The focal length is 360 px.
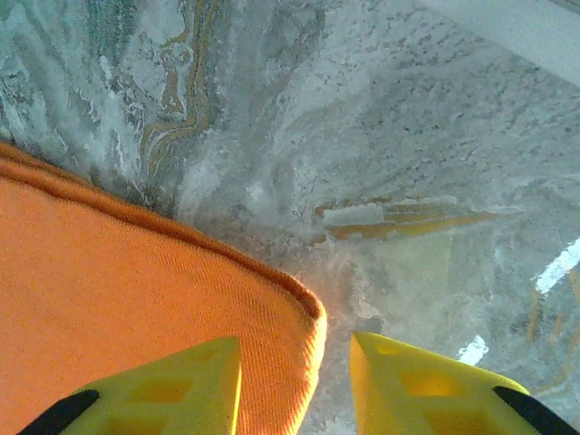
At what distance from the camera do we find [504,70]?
8.9 cm

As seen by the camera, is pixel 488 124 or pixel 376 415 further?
pixel 488 124

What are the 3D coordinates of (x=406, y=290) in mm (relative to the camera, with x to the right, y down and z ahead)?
(38, 24, 116)

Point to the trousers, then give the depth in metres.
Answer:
(110,290), 0.147 metres

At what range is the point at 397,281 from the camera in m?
0.116

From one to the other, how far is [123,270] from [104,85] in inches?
2.78

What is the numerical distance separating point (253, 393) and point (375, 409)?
0.075 metres

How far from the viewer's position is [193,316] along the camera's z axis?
0.136 metres

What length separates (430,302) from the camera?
0.114 m

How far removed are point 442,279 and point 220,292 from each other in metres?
0.076

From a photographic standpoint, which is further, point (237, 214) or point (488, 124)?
point (237, 214)

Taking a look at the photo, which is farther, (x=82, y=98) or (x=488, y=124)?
(x=82, y=98)

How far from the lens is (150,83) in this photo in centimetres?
12.0

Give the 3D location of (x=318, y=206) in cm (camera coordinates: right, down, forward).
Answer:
(0.9, -0.4, 11.6)

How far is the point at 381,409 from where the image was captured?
6.4 cm

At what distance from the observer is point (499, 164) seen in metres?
0.096

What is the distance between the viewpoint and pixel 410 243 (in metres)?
0.110

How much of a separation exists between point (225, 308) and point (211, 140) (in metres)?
0.060
